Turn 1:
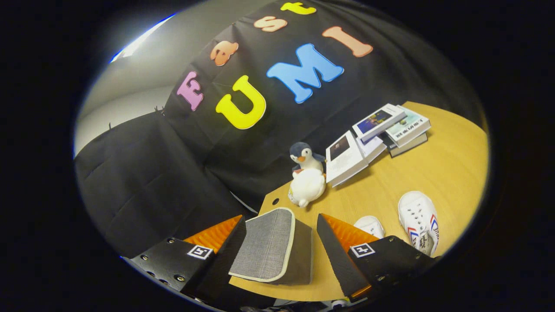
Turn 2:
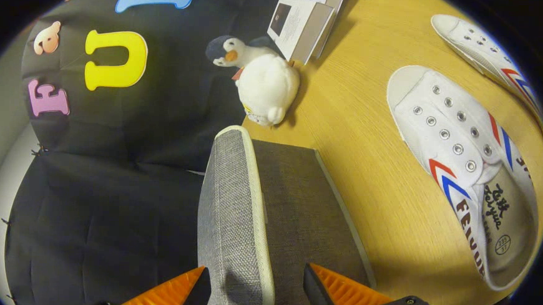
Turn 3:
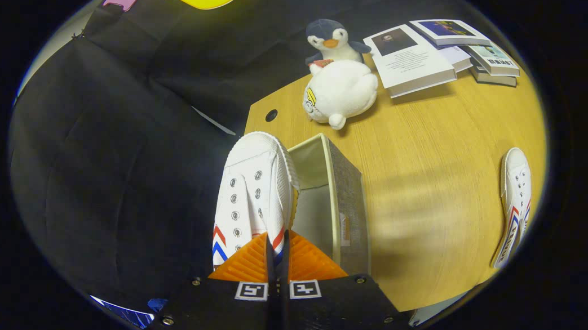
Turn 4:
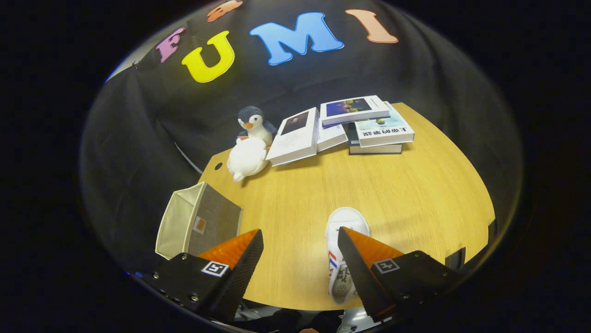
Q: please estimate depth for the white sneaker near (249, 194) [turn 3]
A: ~148 mm
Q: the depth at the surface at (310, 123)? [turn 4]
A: ~486 mm
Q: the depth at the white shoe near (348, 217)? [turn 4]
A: ~260 mm
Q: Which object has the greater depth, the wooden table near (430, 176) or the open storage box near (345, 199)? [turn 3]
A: the wooden table
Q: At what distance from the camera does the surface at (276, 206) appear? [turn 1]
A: ~746 mm
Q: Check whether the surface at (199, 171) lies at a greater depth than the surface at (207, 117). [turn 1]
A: yes
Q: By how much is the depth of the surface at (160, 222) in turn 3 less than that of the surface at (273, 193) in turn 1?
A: 282 mm
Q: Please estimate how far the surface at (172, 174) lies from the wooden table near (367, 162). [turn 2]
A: ~1018 mm
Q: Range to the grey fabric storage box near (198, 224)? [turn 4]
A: ~267 mm
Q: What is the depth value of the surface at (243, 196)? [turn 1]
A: ~1173 mm
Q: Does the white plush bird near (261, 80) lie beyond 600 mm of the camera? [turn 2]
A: no
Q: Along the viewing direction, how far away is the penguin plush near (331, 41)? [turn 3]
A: ~331 mm
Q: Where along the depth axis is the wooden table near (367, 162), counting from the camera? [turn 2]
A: ~256 mm
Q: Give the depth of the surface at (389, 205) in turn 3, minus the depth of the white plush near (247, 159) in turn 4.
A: -194 mm
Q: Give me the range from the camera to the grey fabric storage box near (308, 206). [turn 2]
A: ~226 mm
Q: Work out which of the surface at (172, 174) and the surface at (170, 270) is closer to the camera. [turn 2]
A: the surface at (170, 270)
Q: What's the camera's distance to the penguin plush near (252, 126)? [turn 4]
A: ~527 mm
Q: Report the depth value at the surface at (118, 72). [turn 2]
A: ~582 mm
